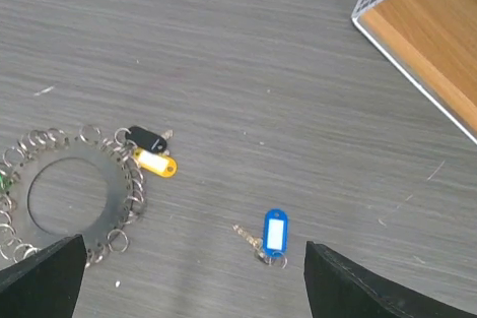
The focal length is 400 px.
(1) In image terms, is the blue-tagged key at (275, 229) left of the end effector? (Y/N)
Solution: N
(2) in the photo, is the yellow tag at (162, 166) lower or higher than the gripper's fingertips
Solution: higher
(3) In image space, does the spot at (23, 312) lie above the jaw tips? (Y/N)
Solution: N
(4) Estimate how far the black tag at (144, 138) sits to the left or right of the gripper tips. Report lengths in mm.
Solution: 56 mm left
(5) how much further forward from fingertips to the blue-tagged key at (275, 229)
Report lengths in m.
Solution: 0.147 m
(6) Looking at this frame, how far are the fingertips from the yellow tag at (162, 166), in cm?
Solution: 27.2 cm
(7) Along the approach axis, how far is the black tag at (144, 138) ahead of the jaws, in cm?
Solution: 24.1 cm
